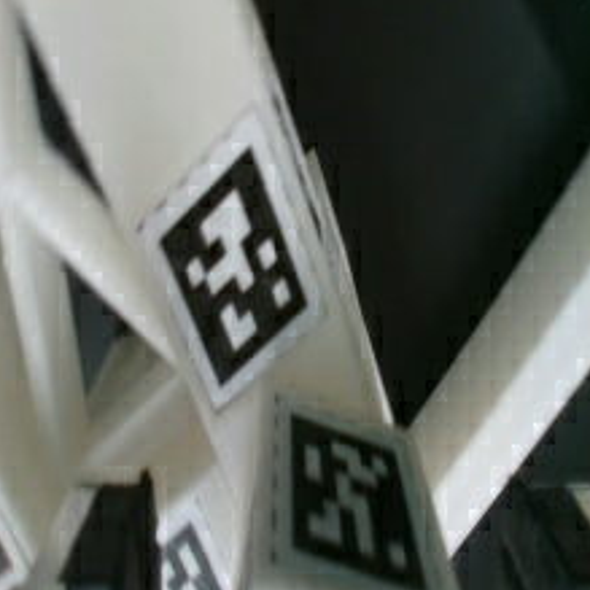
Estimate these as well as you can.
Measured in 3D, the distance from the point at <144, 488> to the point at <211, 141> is 3.6 centimetres.
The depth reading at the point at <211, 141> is 7.3 centimetres.
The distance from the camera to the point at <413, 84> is 16.8 centimetres.
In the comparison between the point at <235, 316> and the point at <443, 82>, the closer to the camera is the point at <235, 316>.
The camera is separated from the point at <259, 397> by 8.4 centimetres.
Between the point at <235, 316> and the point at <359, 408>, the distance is 2.7 centimetres.
